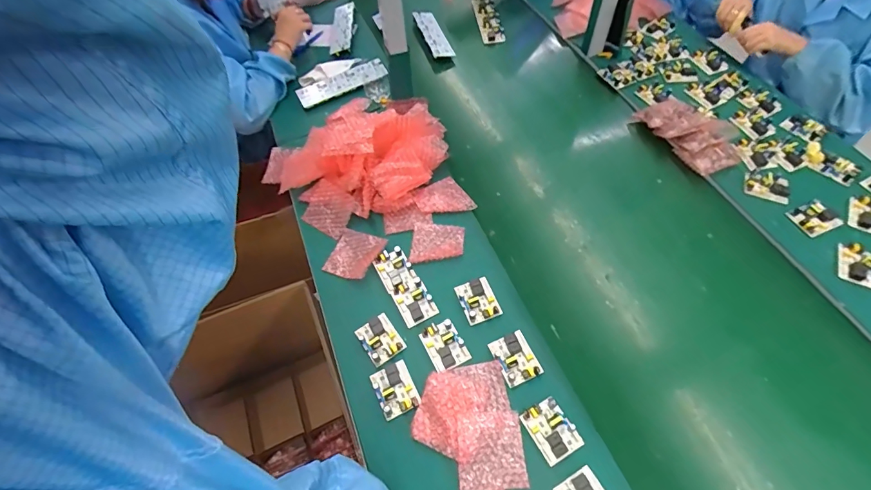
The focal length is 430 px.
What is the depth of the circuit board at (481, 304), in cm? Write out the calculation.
Opposite edges: (469, 281), (487, 320)
Physical size: about 7.8 cm
Size in the image = sqrt((487 - 469)^2 + (320 - 281)^2) = 43 px
Depth = focal length * physical size / size in the image = 430 * 7.8 / 43 = 78.0 cm
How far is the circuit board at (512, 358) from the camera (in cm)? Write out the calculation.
Opposite edges: (504, 336), (528, 380)
Physical size: about 8.5 cm
Size in the image = sqrt((528 - 504)^2 + (380 - 336)^2) = 50 px
Depth = focal length * physical size / size in the image = 430 * 8.5 / 50 = 73.1 cm
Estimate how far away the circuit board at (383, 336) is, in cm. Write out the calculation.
Opposite edges: (368, 320), (393, 357)
Physical size: about 7.7 cm
Size in the image = sqrt((393 - 368)^2 + (357 - 320)^2) = 45 px
Depth = focal length * physical size / size in the image = 430 * 7.7 / 45 = 73.6 cm
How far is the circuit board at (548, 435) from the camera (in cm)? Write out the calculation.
Opposite edges: (534, 404), (567, 456)
Physical size: about 9.4 cm
Size in the image = sqrt((567 - 534)^2 + (456 - 404)^2) = 62 px
Depth = focal length * physical size / size in the image = 430 * 9.4 / 62 = 65.2 cm
